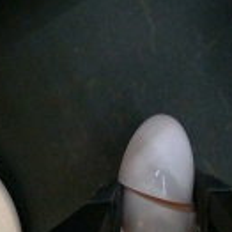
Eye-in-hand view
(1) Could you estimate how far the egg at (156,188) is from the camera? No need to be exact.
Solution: Roughly 12 cm.
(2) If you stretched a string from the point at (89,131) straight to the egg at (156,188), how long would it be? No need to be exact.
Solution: About 7 cm, straight-line.
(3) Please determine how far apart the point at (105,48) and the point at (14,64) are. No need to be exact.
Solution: About 5 cm.
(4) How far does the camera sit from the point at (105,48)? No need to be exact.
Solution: That's 18 cm.
